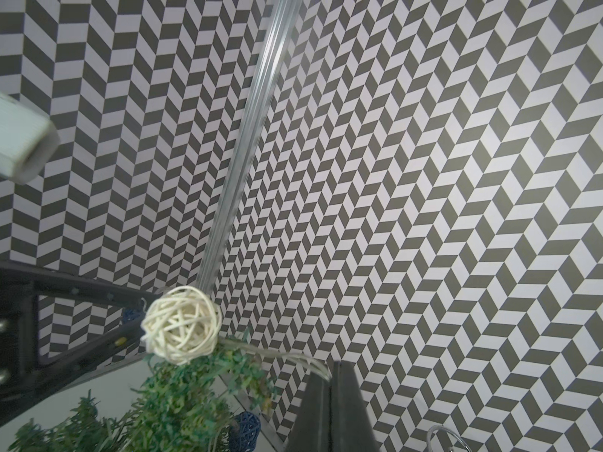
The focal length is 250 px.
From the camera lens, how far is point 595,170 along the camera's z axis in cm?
30.1

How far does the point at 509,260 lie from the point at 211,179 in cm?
55.3

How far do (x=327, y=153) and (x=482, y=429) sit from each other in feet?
1.575

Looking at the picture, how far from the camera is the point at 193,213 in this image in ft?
1.865

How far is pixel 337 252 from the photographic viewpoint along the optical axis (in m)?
0.486

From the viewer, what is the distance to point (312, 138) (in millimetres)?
502

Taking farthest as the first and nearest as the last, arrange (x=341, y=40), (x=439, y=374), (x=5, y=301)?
(x=341, y=40) → (x=439, y=374) → (x=5, y=301)

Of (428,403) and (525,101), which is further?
(428,403)

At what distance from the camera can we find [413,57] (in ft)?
1.308

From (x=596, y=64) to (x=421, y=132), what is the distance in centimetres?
19.0

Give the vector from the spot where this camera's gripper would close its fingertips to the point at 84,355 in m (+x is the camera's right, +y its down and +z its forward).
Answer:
(-0.118, 0.014, 0.042)

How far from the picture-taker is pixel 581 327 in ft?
1.030

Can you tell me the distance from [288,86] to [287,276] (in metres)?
0.372

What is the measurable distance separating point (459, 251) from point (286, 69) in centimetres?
45.4

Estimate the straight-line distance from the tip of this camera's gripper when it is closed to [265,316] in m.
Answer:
0.522

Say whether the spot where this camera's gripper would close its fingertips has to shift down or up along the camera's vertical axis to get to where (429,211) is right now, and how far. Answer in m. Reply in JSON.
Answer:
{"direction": "up", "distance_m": 0.073}

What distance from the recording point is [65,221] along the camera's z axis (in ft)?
1.269

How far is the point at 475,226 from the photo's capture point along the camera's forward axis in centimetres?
36.8

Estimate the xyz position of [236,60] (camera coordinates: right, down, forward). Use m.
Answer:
(-0.127, -0.301, 0.498)

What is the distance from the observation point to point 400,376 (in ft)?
1.413

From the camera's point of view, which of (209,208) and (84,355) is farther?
(209,208)

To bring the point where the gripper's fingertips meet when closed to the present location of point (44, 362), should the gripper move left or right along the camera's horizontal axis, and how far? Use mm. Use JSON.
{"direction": "left", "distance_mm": 131}

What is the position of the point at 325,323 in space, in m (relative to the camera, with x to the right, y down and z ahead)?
(0.049, 0.181, 0.503)

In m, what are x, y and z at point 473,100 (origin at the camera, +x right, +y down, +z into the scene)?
(0.244, -0.166, 0.362)

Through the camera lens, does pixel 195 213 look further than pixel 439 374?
Yes

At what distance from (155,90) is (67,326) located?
1.385 feet

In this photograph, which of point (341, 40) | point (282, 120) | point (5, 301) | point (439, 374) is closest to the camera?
point (5, 301)
